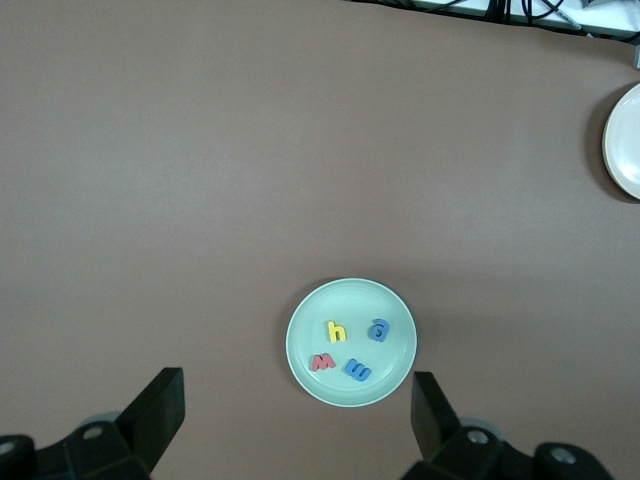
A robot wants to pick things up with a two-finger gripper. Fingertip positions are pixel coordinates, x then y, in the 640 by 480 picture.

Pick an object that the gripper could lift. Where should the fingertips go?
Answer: [[390, 329], [416, 315]]

